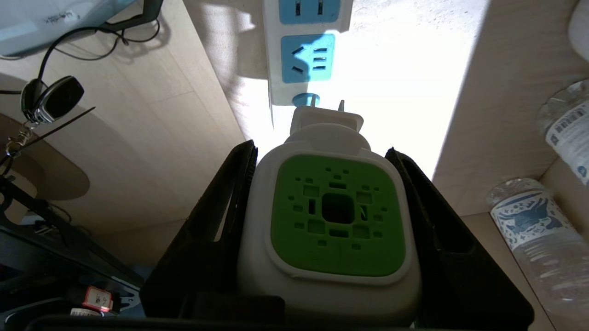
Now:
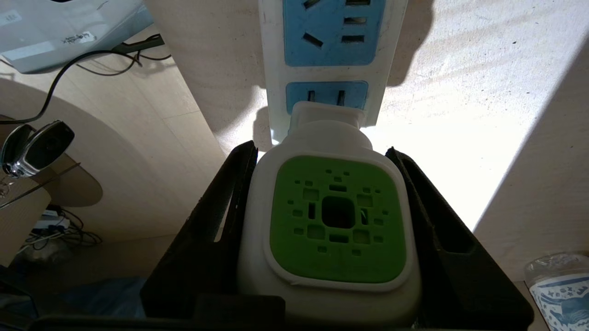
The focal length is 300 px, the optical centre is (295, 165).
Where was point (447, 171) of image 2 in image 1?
[412, 93]
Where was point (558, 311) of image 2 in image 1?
[512, 223]
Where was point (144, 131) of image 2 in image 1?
[130, 117]
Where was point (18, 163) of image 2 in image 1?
[38, 110]
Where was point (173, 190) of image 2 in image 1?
[161, 177]
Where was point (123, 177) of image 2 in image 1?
[110, 166]
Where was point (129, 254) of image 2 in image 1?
[120, 245]
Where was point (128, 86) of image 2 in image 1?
[111, 70]
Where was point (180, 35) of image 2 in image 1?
out of view
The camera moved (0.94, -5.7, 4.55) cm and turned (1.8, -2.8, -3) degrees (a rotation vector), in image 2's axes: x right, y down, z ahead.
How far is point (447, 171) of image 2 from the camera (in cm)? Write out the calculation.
Same point in image 1: (412, 93)
Lens distortion: small
Corrected for the turn = (412, 93) rotated by (-1.8, 2.8, 3) degrees = (432, 108)
Shift in y = 108 - 171 = -63 px
Pixels from centre = 108 - 165 = -57 px
Depth = (focal length × move down - pixels from centre × move ahead) / shift = (300 × (-5.7) - (-57) × 4.55) / (-63) = (-1710 - (-259.35)) / (-63) = -1450.65 / (-63) = 23.0 cm
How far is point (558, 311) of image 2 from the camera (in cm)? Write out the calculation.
Same point in image 1: (512, 223)
Lens distortion: small
Corrected for the turn = (512, 223) rotated by (-1.8, 2.8, 3) degrees = (533, 247)
Shift in y = 247 - 311 = -64 px
Pixels from centre = 247 - 165 = 82 px
Depth = (focal length × move down - pixels from centre × move ahead) / shift = (300 × (-5.7) - 82 × 4.55) / (-64) = (-1710 - 373.1) / (-64) = -2083.1 / (-64) = 32.5 cm
